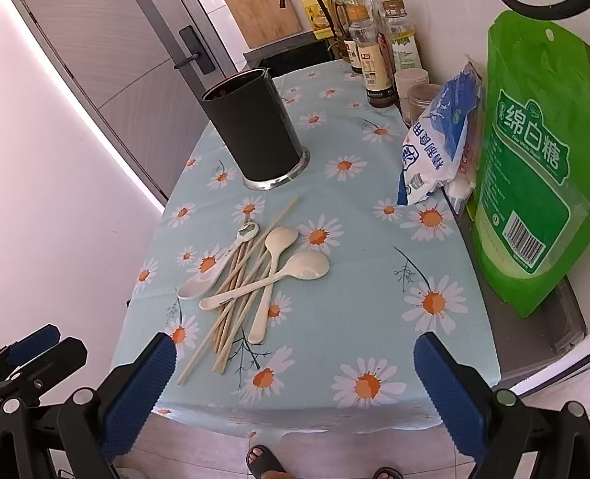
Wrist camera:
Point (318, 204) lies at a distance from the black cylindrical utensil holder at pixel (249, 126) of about 14 centimeters.
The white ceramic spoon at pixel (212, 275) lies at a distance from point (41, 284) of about 132 centimeters.
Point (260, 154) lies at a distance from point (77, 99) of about 166 centimeters.
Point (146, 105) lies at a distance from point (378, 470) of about 203 centimeters.
